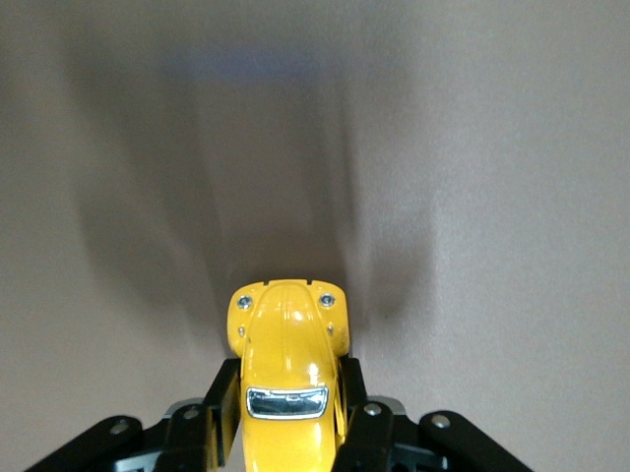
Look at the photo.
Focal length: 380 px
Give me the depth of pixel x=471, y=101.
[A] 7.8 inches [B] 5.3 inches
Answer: B
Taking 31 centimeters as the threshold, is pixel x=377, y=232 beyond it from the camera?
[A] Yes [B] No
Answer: B
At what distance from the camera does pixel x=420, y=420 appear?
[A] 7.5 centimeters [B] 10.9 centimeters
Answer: B
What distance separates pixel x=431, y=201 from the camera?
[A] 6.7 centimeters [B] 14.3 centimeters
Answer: B
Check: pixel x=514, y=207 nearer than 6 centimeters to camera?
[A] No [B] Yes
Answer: A
